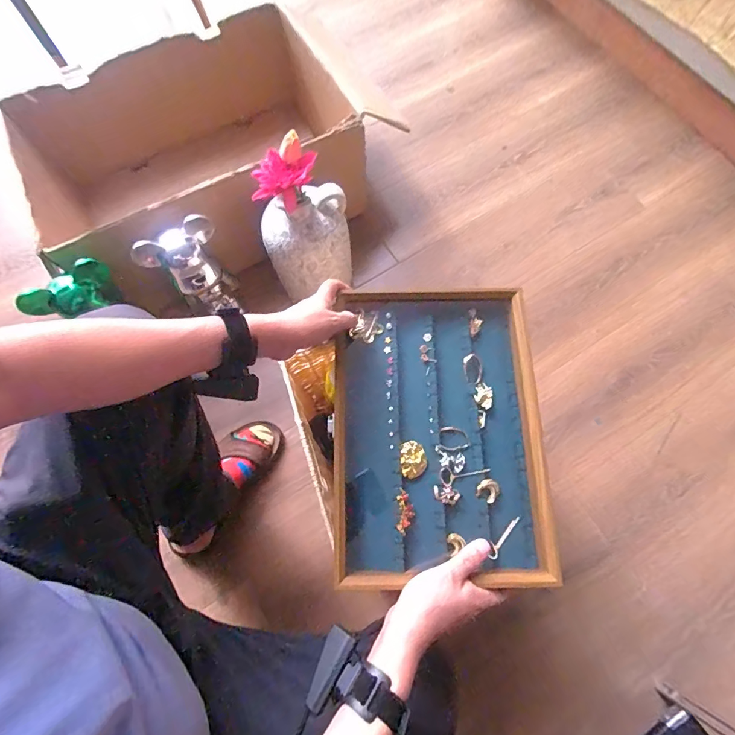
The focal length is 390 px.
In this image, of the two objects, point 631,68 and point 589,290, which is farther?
point 631,68

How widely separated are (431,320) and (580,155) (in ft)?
2.74

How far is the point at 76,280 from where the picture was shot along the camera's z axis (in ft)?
2.08

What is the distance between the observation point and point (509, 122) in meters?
1.05

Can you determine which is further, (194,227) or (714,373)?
(714,373)

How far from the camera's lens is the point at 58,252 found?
0.65 meters

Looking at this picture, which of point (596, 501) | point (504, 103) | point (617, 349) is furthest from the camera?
point (504, 103)

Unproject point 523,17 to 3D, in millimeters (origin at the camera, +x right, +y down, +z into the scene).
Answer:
(459, -1029, 1143)

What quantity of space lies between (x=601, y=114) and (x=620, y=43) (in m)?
0.24

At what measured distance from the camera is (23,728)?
213mm

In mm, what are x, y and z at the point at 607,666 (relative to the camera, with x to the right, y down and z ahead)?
(417, 518, 673)

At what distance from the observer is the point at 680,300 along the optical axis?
0.89 metres

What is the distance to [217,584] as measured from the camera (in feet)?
2.40

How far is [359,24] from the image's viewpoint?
3.744 ft

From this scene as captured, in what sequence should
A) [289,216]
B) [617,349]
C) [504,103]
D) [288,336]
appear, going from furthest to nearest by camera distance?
[504,103] → [617,349] → [289,216] → [288,336]

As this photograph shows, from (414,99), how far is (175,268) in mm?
846

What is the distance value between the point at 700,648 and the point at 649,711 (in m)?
0.15

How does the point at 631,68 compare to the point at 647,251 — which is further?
the point at 631,68

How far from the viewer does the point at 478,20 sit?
1.17 meters

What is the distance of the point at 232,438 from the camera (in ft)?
2.49

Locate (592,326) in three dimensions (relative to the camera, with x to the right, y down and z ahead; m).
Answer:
(0.504, -0.091, 0.869)

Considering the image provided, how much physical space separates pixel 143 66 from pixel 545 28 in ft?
3.61

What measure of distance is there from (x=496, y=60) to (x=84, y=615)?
147.1 cm
